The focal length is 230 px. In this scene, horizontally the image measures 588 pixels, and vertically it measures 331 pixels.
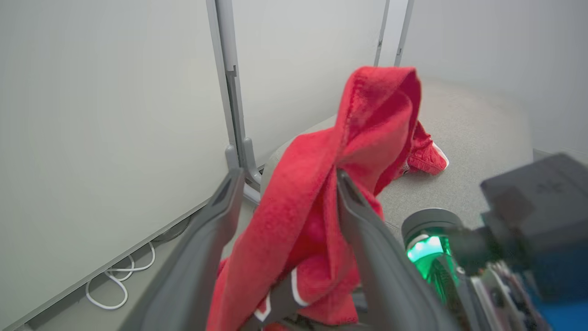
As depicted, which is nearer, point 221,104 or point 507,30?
point 221,104

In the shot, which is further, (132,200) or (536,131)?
(536,131)

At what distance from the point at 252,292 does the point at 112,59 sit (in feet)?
1.858

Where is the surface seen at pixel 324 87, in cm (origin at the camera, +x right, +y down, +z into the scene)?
(14.7, -35.2, 108.4)

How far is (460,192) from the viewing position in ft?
1.336

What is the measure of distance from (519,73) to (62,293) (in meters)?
1.775

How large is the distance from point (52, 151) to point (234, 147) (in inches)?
18.26

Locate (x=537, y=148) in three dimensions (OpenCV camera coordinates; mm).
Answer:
(1155, -52, 1005)

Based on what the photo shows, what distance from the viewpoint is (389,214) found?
39.2 cm

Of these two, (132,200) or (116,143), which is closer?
(116,143)

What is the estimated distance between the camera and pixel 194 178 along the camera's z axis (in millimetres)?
714

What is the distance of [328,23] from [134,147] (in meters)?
0.852

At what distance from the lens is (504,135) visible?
593 millimetres

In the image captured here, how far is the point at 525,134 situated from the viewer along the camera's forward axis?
2.109 feet

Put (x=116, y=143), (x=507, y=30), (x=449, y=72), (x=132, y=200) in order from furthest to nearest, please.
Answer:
1. (x=449, y=72)
2. (x=507, y=30)
3. (x=132, y=200)
4. (x=116, y=143)

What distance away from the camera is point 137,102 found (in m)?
0.514

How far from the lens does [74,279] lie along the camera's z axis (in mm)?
534

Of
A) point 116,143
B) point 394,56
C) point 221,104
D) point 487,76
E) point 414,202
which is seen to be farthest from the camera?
point 394,56

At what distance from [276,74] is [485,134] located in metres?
0.669

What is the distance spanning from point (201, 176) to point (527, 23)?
4.595 feet

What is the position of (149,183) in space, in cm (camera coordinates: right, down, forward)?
(-39.6, 6.7, 60.7)

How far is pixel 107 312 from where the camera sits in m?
0.553

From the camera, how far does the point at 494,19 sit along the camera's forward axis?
91.2cm
